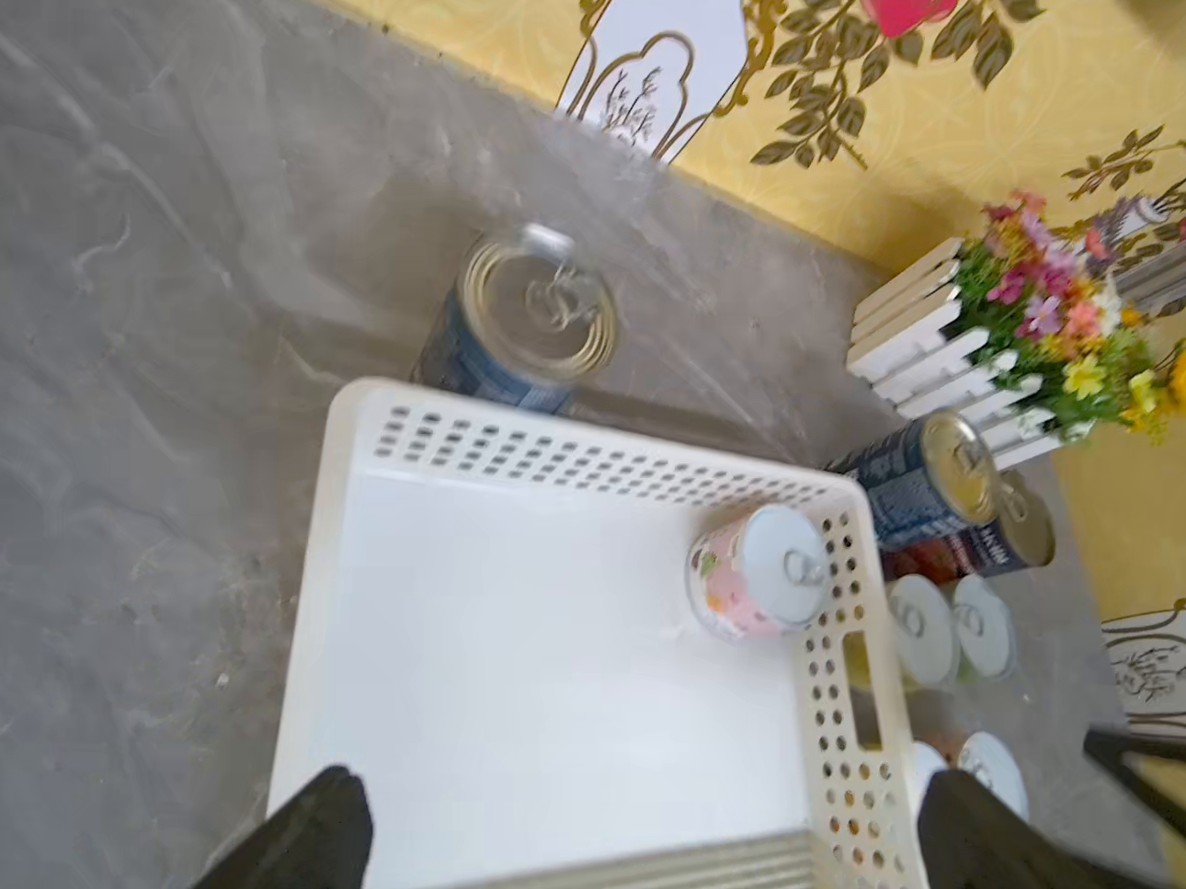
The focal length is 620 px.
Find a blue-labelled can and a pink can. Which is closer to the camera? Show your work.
Blue-labelled can: at (523, 335), depth ≈ 29.9 cm
Pink can: at (756, 564), depth ≈ 38.8 cm
Compare the depths: 29.9 < 38.8
Closer: blue-labelled can
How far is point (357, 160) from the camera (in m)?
0.411
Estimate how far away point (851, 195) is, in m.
0.648
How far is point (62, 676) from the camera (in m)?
0.257
